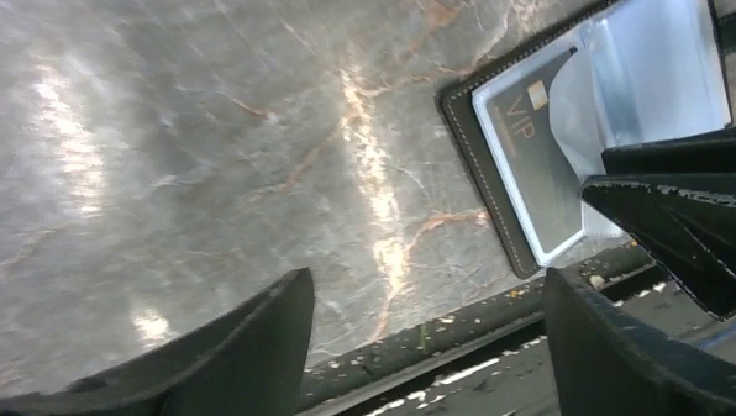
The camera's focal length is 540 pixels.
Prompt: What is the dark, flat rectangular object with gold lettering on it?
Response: A VIP card

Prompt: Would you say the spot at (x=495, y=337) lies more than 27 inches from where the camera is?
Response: No

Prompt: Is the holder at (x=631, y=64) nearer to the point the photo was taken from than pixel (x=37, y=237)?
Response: No

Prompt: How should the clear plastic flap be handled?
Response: It should be lifted gently by its edge to avoid creasing or tearing it.

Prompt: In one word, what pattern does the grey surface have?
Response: Marbled

